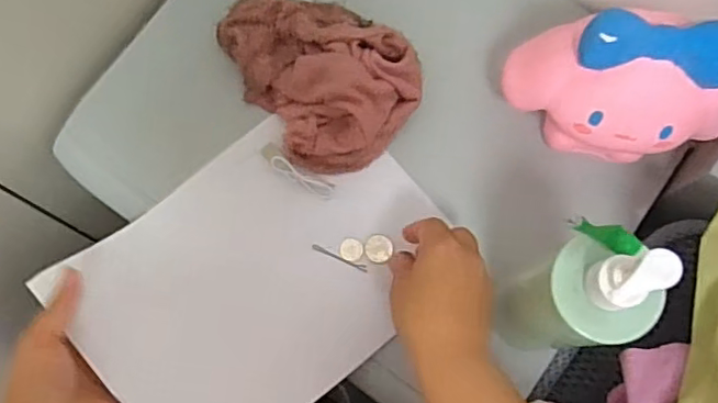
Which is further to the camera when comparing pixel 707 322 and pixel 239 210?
pixel 239 210

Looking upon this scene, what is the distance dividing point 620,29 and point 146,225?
379 mm

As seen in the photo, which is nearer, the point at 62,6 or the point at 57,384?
the point at 57,384

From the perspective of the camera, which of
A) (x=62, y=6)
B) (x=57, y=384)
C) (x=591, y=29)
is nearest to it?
(x=57, y=384)

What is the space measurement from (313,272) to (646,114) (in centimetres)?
27.5

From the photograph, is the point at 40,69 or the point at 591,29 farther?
the point at 40,69

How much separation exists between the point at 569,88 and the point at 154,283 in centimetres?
35.4

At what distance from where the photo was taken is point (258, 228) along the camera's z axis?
52.6cm

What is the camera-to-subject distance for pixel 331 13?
1.806 feet

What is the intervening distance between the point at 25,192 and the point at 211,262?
0.18m

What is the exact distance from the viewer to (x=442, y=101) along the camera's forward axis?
56.9 cm

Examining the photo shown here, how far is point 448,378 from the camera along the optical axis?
0.37m

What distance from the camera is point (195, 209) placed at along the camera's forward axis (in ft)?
1.71

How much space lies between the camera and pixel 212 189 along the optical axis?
0.53 m

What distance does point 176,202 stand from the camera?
1.712 ft

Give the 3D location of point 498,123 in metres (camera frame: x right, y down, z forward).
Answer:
(0.120, -0.066, 0.562)

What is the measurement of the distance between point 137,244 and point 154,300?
4.7 cm

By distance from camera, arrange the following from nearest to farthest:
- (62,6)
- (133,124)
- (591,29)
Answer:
(591,29), (62,6), (133,124)

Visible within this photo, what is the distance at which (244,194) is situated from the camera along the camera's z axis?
528 mm

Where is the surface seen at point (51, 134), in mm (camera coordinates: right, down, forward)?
(-270, -58, 552)

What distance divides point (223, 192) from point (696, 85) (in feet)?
1.18

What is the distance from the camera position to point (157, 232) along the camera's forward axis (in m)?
0.51

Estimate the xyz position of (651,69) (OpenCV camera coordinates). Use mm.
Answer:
(200, -89, 451)
